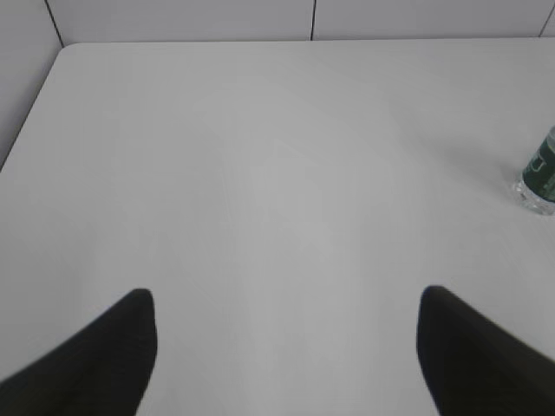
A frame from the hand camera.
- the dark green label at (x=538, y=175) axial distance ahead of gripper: 32.2cm
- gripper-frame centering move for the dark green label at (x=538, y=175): Right: 26.4cm and down: 6.5cm
